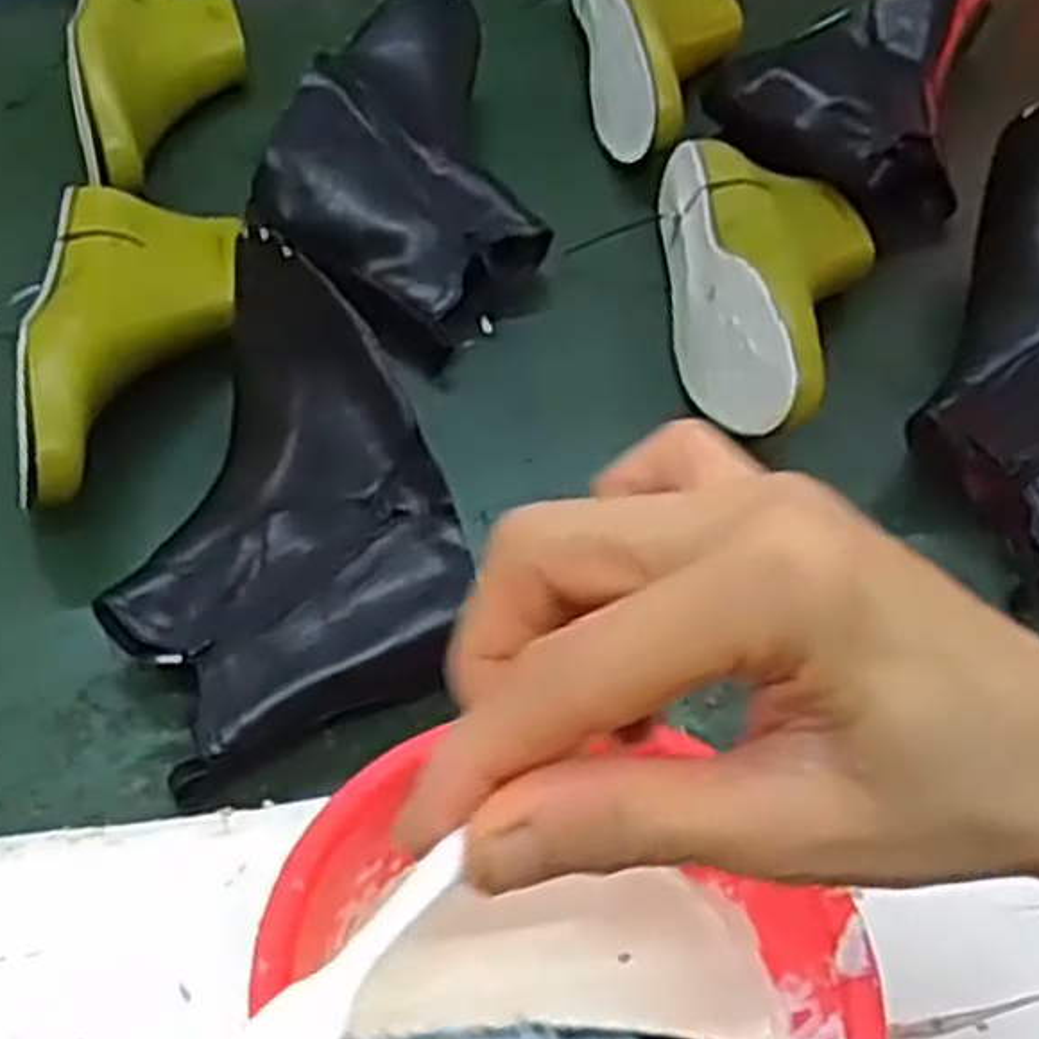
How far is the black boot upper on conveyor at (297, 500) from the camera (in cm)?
58.5
